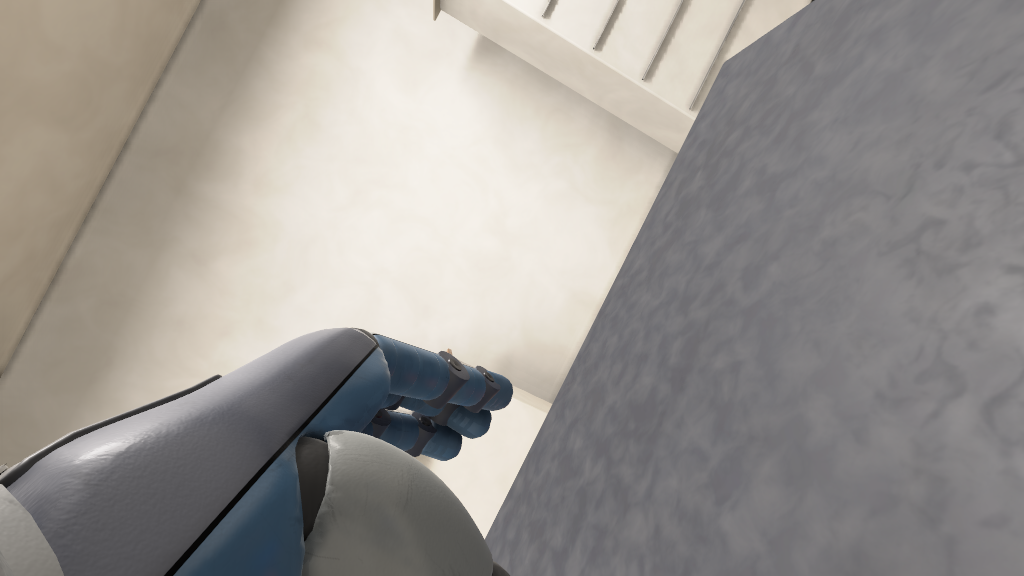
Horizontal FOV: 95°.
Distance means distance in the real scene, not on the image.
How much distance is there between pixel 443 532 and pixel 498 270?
312.7 centimetres

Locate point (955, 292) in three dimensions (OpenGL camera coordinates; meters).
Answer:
(0.370, -0.004, -0.394)

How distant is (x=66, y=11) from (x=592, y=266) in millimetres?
3006

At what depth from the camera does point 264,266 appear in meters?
2.96

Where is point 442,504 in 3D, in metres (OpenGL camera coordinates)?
(-0.012, -0.036, -0.079)

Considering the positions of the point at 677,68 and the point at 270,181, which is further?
the point at 270,181

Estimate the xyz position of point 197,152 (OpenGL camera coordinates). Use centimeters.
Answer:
(-190.6, 82.1, -286.4)

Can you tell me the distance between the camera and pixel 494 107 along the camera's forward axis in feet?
10.28

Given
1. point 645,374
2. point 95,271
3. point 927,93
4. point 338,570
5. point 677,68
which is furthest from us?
point 95,271

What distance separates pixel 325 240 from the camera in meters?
3.01

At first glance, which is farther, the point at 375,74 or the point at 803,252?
the point at 375,74

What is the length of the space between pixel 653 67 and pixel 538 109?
912 mm

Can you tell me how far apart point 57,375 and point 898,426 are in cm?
389.5

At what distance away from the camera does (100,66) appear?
2388 mm

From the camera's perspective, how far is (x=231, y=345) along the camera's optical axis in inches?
116.38

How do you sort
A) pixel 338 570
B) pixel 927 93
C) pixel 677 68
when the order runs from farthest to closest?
pixel 677 68, pixel 927 93, pixel 338 570

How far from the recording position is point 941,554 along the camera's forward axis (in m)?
0.32

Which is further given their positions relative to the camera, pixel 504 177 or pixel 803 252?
pixel 504 177

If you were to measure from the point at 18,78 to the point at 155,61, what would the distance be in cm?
79.5

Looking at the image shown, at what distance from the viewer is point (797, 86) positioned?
77.5 centimetres

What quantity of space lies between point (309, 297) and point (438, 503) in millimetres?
3203

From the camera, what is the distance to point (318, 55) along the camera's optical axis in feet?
9.65

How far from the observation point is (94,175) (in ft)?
8.85
